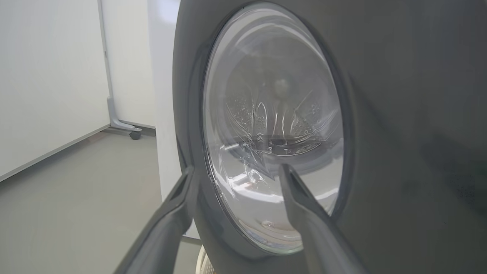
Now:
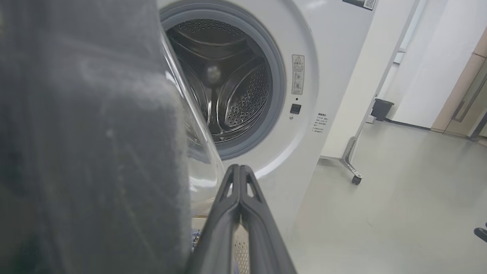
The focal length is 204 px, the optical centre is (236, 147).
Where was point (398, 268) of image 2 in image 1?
out of view
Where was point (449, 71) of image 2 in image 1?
out of view
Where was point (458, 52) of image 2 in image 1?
out of view
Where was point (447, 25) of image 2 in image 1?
out of view
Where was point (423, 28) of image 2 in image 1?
out of view
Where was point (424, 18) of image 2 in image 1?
out of view
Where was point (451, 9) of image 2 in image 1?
out of view
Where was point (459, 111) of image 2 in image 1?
out of view
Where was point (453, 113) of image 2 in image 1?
out of view
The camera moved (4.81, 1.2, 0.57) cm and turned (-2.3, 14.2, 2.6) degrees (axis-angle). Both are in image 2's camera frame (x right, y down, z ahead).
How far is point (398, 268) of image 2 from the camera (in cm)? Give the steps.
Same point in image 1: out of view, so can't triangulate
Depth by eye ≈ 72.1 cm
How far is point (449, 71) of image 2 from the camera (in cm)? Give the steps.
Same point in image 1: out of view, so can't triangulate
Depth by eye ≈ 233.2 cm
